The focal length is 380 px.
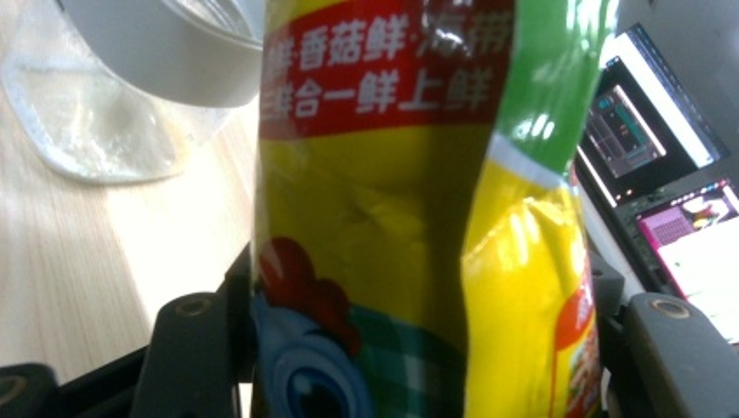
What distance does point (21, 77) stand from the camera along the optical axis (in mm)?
159

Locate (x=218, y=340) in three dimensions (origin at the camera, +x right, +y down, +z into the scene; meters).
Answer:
(-0.025, 0.022, 0.064)

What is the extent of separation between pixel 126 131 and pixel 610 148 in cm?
219.3

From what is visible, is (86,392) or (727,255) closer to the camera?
(86,392)

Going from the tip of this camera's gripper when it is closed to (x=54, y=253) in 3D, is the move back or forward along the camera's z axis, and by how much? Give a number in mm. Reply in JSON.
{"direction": "forward", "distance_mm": 31}

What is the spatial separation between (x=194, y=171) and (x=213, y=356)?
170 mm

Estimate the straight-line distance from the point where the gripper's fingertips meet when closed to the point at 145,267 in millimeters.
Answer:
121

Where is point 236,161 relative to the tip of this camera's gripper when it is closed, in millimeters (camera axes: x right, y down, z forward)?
(-92, -36, 124)

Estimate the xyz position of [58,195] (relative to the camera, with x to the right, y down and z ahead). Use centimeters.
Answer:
(-12.6, -0.5, 15.2)

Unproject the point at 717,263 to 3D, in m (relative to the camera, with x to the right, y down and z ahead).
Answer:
(1.520, 0.240, 1.642)

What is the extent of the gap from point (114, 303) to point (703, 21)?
2.72m

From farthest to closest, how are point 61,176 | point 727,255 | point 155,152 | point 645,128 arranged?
point 645,128 > point 727,255 > point 155,152 > point 61,176

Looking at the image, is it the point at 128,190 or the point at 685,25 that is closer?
the point at 128,190

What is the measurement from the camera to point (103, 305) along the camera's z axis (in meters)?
0.15

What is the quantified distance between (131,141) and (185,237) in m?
0.05

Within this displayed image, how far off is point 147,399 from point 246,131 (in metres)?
0.23

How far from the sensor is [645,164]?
1.82 m

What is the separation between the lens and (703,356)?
5.7 cm

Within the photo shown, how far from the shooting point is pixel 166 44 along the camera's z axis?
0.413ft

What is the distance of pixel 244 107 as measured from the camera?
265mm

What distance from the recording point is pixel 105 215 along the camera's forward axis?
0.16 meters

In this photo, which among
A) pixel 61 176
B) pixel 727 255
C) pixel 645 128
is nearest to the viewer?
pixel 61 176

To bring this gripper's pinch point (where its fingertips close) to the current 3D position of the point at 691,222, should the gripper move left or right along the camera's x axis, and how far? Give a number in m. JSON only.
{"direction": "right", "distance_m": 1.453}

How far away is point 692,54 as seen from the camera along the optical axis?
1922mm

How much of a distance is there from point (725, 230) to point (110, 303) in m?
2.24

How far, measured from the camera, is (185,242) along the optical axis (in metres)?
0.19

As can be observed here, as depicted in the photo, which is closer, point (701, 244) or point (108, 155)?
point (108, 155)
